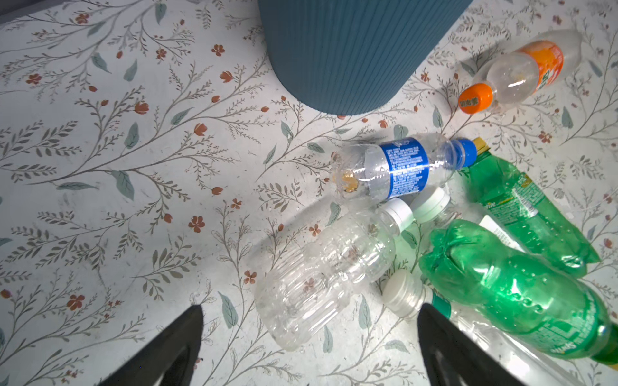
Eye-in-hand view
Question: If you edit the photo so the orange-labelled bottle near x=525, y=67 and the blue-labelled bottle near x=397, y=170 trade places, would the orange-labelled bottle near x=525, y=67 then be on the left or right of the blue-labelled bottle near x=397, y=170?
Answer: Left

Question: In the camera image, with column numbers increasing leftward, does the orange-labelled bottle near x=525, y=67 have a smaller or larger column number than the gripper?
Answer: Smaller

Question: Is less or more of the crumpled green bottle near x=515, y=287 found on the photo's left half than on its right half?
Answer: Less

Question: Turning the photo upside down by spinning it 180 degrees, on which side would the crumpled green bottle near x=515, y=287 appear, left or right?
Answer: Left

